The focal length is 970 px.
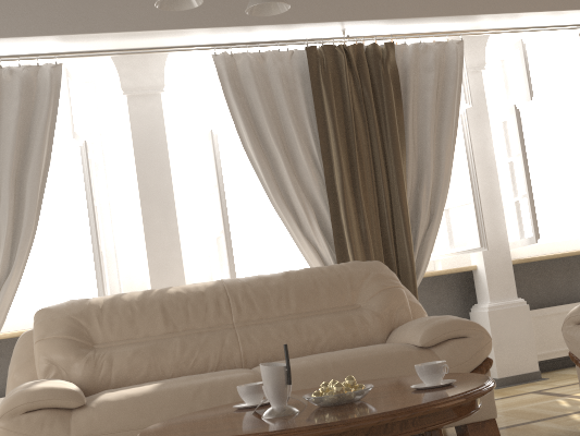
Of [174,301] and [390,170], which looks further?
[390,170]

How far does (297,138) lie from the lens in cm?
563

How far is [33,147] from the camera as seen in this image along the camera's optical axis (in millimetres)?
5336

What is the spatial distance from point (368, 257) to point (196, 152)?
1467 millimetres

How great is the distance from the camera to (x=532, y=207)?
20.1ft

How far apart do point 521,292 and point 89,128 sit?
10.1 feet

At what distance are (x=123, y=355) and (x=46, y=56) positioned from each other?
181 centimetres

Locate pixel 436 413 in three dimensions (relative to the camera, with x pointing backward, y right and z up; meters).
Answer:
(-2.76, 0.42, -0.56)

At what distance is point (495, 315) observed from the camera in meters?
6.13

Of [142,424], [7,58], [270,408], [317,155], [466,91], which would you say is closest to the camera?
[270,408]

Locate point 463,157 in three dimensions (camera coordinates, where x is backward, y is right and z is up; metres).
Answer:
(-6.34, 1.15, 0.40)

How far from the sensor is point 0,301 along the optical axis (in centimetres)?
519

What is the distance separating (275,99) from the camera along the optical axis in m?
5.68

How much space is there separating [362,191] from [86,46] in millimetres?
1746

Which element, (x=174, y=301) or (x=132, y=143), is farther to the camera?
(x=132, y=143)

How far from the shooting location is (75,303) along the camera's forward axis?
468cm

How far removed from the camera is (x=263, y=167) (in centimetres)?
558

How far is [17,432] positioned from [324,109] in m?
2.64

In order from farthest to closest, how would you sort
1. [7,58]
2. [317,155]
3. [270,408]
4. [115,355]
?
1. [317,155]
2. [7,58]
3. [115,355]
4. [270,408]

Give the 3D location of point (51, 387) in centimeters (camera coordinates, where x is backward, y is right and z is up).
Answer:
(-393, -93, -67)

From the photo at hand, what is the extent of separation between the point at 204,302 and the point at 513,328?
2372 mm

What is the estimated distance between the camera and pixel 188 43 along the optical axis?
568 cm

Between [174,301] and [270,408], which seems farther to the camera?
[174,301]
